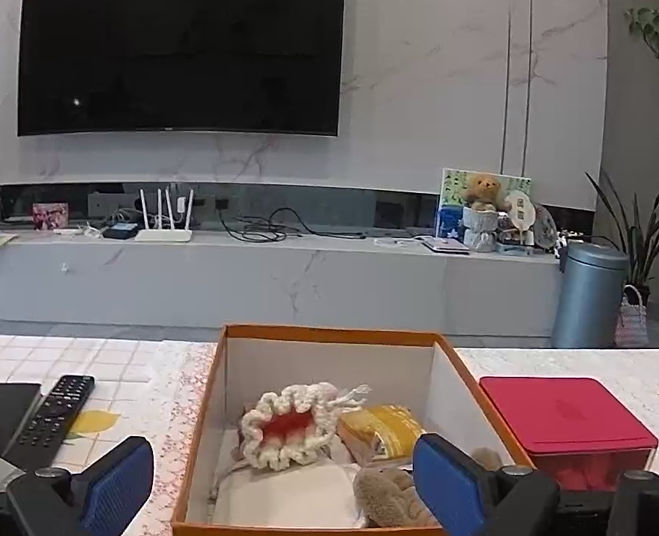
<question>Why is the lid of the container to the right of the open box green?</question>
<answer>The lid is not green; it is red.</answer>
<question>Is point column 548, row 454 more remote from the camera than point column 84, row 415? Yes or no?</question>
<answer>no</answer>
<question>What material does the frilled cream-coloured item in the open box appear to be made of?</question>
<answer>Knitted or crocheted yarn</answer>
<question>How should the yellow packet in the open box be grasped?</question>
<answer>Grip it gently so that the packaging is not crushed or torn.</answer>
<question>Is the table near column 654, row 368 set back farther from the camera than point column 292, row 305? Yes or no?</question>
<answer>no</answer>
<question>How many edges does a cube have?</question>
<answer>Twelve edges</answer>
